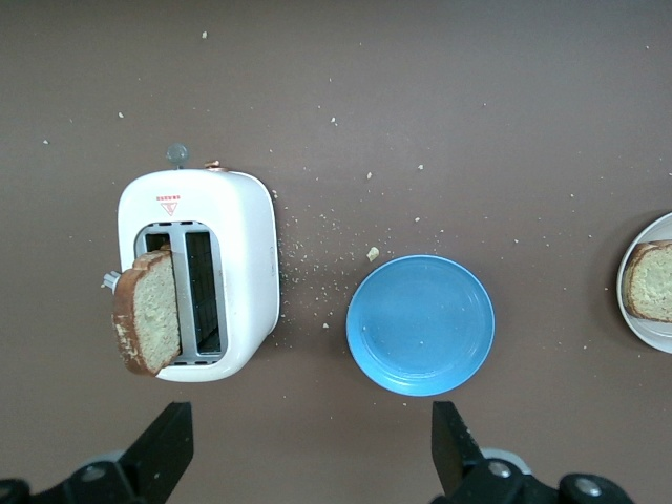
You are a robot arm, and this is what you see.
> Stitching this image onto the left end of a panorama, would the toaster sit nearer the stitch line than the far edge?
No
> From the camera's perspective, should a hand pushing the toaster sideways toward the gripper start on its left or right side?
Left
